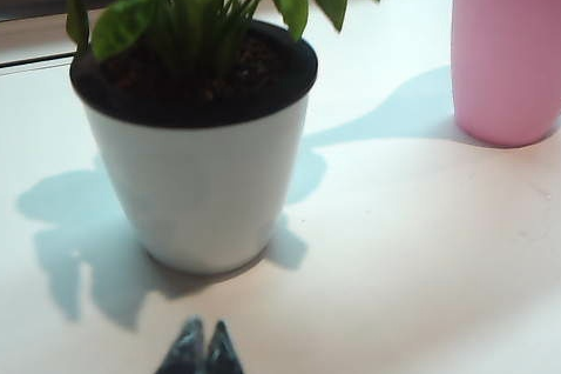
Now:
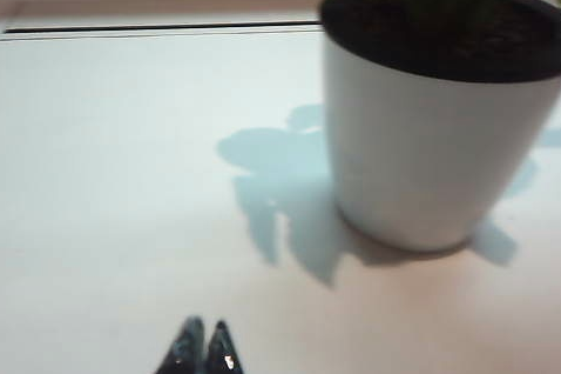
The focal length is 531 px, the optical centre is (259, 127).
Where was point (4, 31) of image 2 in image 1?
out of view
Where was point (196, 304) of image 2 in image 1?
out of view
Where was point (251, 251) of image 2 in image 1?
[53, 312]
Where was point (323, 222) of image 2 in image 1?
[129, 263]
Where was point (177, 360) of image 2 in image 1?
on the gripper
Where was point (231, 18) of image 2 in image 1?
[38, 51]
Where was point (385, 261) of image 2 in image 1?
[188, 290]
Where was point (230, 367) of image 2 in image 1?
on the gripper
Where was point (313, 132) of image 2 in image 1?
hidden
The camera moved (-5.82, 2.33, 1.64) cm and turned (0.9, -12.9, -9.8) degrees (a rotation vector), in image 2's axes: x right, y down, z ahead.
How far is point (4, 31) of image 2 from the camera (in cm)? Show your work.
Match in image 1: out of view, so can't triangulate
Estimated depth ≈ 56.4 cm
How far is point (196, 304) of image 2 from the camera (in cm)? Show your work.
Match in image 1: out of view, so can't triangulate
Estimated depth ≈ 27.3 cm
